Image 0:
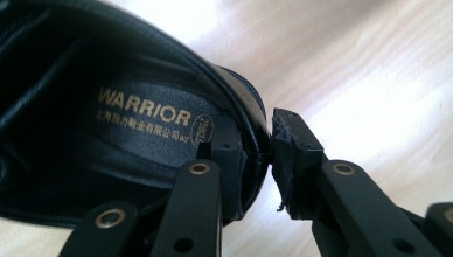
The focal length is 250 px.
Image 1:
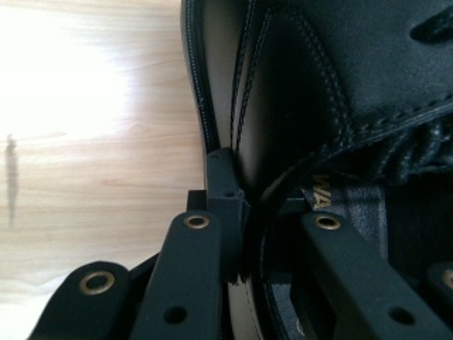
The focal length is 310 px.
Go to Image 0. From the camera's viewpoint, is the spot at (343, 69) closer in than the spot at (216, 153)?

No.

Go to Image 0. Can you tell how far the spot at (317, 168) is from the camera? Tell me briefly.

About 7.9 cm.

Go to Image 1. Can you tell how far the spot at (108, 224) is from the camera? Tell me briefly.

Maybe 33.4 cm.

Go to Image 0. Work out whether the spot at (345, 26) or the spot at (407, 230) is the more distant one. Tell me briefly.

The spot at (345, 26) sits farther back.

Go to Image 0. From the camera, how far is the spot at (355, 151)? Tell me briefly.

It's roughly 20.7 cm from the lens.

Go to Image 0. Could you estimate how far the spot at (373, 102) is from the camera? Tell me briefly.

20.1 cm or so.

